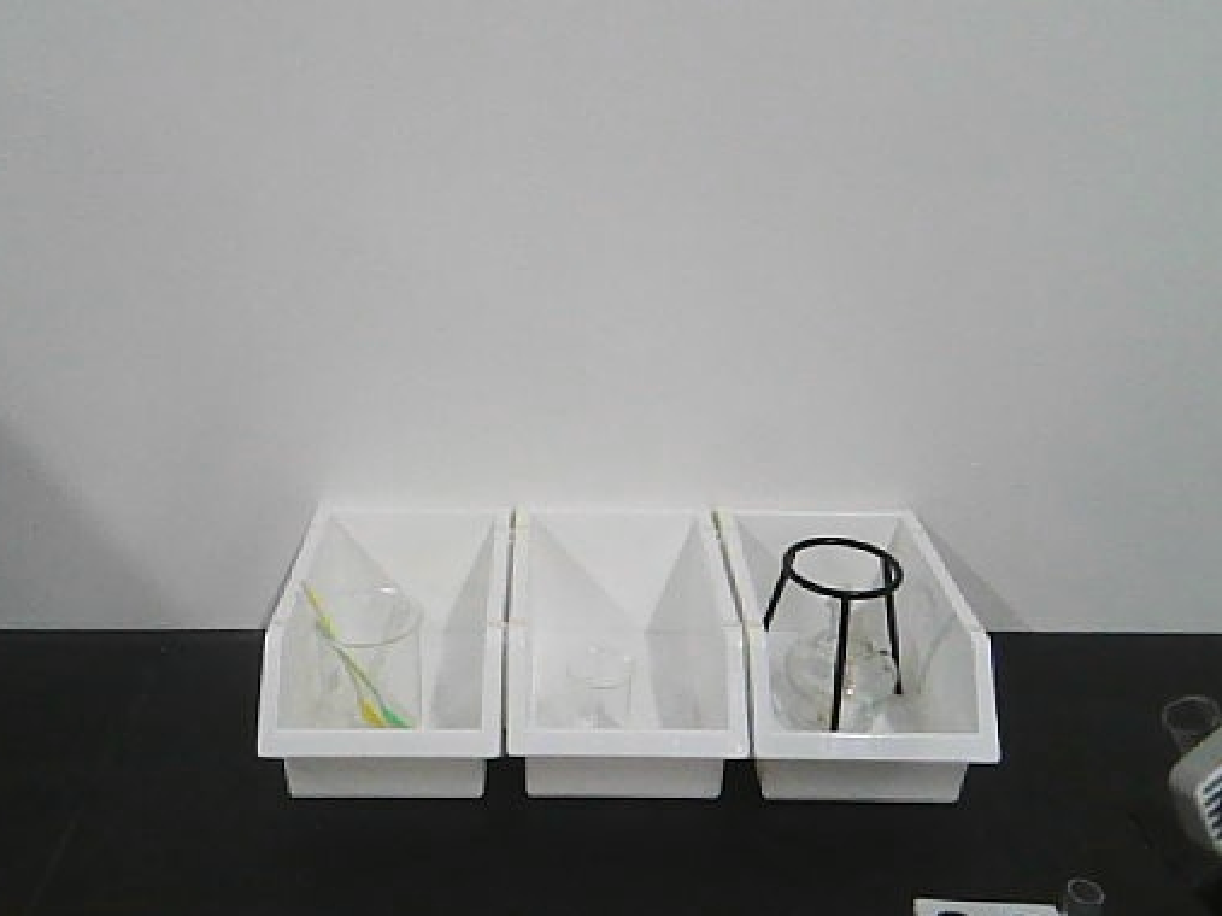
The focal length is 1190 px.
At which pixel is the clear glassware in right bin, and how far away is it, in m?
(835, 671), 0.858 m
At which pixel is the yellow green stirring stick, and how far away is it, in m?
(374, 707), 0.863 m
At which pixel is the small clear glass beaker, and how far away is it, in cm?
(598, 673), 90.4 cm
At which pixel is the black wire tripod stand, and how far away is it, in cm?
(786, 574), 92.7 cm
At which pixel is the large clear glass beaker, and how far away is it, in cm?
(362, 637), 95.8 cm
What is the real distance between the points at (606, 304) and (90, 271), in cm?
37.8
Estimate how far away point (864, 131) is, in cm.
81.9
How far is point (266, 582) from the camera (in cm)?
96.2
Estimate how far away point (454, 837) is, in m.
0.77
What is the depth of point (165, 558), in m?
0.96
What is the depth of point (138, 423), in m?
0.91
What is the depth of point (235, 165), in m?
0.83
